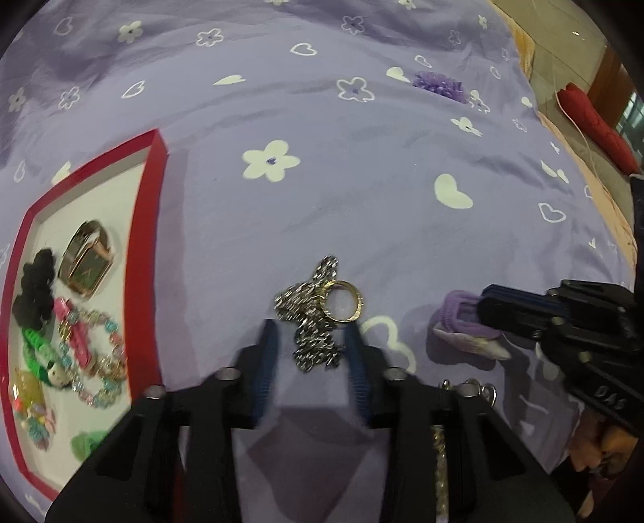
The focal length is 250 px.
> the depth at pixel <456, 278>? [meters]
approximately 0.138 meters
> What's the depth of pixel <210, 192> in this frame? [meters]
approximately 0.159 meters
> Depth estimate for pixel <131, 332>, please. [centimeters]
approximately 9.0 centimeters
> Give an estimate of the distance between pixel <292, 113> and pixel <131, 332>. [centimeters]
approximately 21.0 centimeters
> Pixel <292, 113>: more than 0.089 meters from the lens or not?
yes
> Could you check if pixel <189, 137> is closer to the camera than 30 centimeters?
yes
